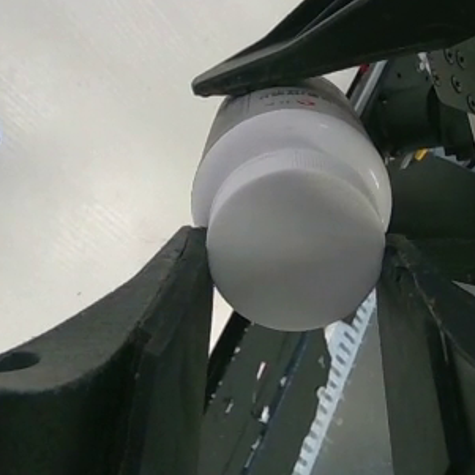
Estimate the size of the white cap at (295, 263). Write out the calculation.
Actual size: about 4.1 cm
Edges: (295, 149), (295, 330)
Size in pixels = 330 - 149 = 181 px
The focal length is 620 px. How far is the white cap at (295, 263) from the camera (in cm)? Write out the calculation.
Depth = focal length * actual size / size in pixels = 620 * 4.1 / 181 = 14.0 cm
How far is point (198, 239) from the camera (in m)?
0.130
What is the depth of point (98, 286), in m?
0.381
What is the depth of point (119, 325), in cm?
8.5
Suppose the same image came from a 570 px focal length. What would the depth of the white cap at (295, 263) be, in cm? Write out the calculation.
Depth = focal length * actual size / size in pixels = 570 * 4.1 / 181 = 12.9 cm
